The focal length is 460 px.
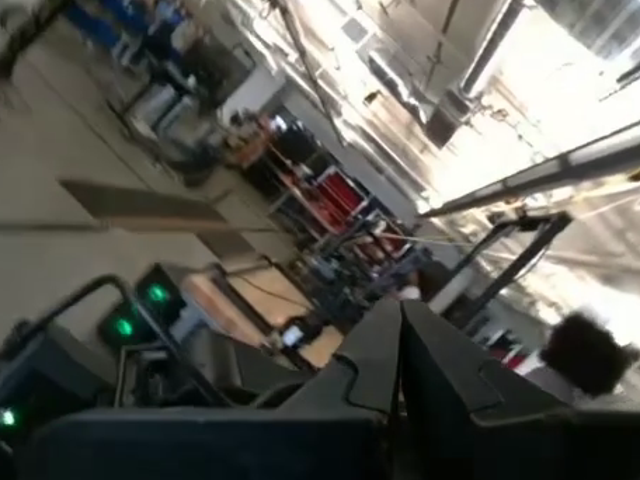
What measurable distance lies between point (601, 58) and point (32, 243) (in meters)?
3.070

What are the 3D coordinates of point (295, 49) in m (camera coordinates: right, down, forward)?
(-0.265, -2.164, 5.229)

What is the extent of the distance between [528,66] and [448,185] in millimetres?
2231

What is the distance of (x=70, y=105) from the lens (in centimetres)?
502.3

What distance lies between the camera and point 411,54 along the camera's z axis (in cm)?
431.2

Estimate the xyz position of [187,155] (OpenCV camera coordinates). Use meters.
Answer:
(-1.616, -1.048, 5.805)

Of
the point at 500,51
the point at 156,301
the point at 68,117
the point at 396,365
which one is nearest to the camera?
the point at 396,365

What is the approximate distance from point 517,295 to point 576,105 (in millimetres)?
2501

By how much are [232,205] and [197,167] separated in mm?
634

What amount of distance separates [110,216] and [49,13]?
186.2 centimetres

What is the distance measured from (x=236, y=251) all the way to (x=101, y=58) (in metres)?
2.901

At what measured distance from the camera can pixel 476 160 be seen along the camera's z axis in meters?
4.732

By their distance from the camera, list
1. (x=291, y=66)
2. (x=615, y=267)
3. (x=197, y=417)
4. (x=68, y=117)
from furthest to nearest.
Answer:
1. (x=291, y=66)
2. (x=68, y=117)
3. (x=615, y=267)
4. (x=197, y=417)

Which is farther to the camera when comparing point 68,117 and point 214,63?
point 214,63

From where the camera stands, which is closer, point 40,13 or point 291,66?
point 40,13

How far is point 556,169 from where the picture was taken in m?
2.575

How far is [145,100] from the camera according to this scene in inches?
224.82

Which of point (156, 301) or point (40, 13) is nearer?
point (156, 301)

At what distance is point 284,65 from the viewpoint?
17.875 ft

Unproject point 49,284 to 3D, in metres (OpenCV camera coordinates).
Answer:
(-1.393, 0.231, 2.495)

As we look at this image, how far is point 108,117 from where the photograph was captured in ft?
18.233

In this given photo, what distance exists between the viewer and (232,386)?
325 millimetres

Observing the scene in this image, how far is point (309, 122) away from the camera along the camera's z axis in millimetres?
5522
